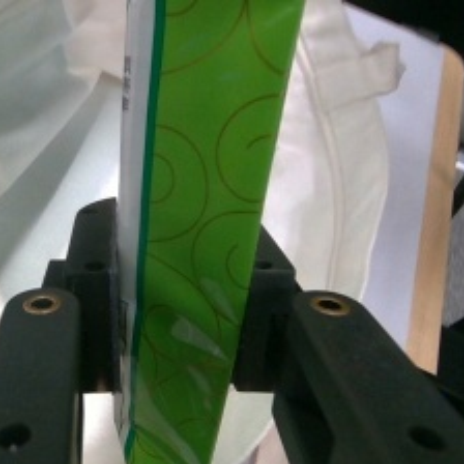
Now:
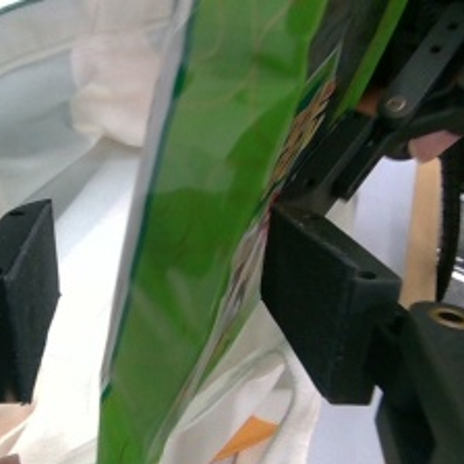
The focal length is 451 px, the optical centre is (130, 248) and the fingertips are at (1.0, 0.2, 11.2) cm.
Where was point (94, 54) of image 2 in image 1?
out of view
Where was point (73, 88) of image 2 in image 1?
[66, 27]
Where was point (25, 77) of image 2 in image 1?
[12, 29]
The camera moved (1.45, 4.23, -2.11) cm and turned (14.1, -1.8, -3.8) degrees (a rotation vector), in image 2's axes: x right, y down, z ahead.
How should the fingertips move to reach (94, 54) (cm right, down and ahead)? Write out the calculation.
Match in image 1: out of view, so can't triangulate
Depth by eye ≈ 26.6 cm
Right of the camera = (x - centre x) · depth / focal length = (94 - 130) · 26.6 / 451 = -2.1 cm
Down from the camera = (y - centre y) · depth / focal length = (54 - 248) · 26.6 / 451 = -11.4 cm
From the fingertips = (right, down, depth) - fingertips = (-2.1, -11.4, 26.6) - (1.0, 0.2, 11.2) = (-3.1, -11.6, 15.4) cm
Is that point where the fingertips would close? no
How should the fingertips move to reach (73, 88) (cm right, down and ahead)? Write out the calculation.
Match in image 1: (66, 27)
Lens distortion: small
With the camera's turn undone = (66, 27) rotated by (-14.1, 1.8, 3.8) degrees = (95, 150)
Shift in y = 150 - 88 = 62 px
Pixels from centre = 150 - 248 = -98 px
Depth = (focal length · move down - pixels from centre · move ahead) / shift = (451 · 4.23 - (-98) · (-2.11)) / 62 = (1907.73 - 206.78) / 62 = 1700.95 / 62 = 27.4 cm
Right of the camera = (x - centre x) · depth / focal length = (73 - 130) · 27.4 / 451 = -3.5 cm
Down from the camera = (y - centre y) · depth / focal length = (88 - 248) · 27.4 / 451 = -9.7 cm
From the fingertips = (right, down, depth) - fingertips = (-3.5, -9.7, 27.4) - (1.0, 0.2, 11.2) = (-4.5, -9.9, 16.2) cm
Is that point where the fingertips would close? no
